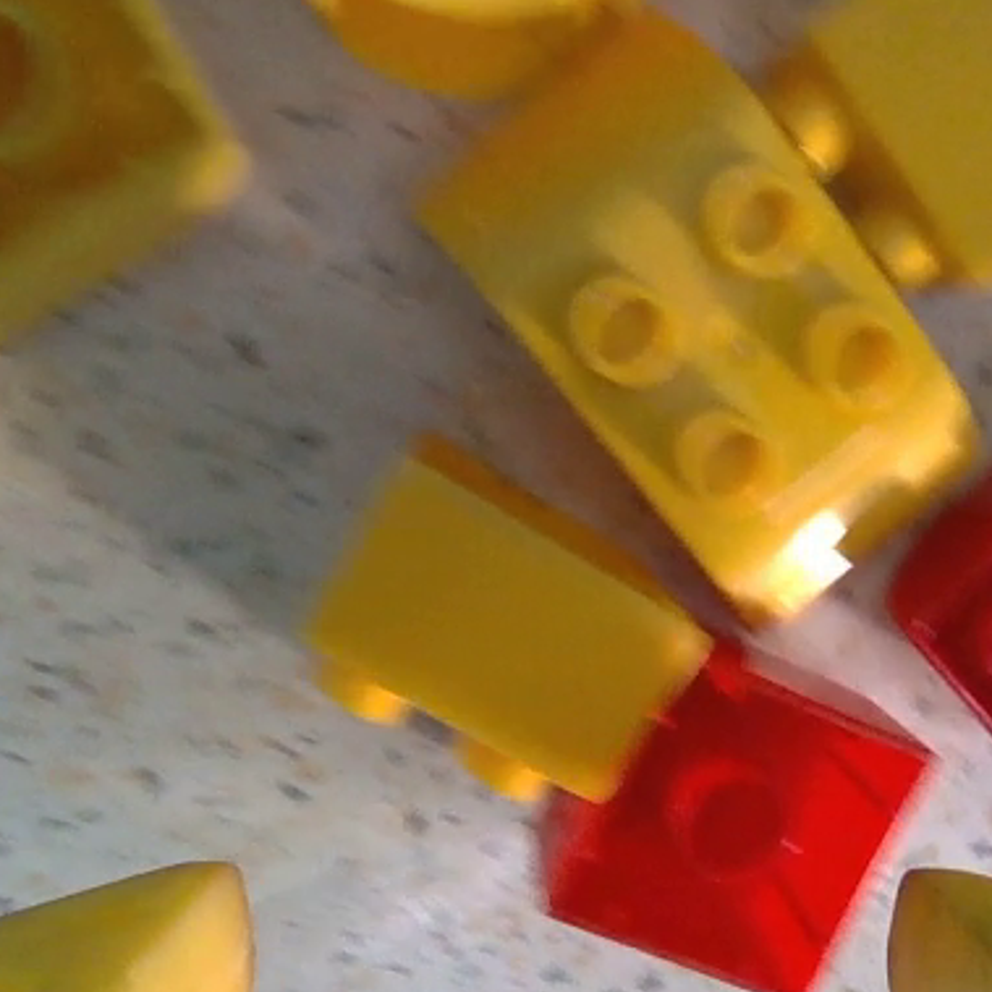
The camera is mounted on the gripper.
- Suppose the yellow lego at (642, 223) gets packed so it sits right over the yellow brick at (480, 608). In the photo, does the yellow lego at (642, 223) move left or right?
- Left
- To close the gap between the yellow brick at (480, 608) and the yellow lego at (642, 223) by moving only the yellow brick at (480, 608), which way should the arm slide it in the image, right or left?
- Right
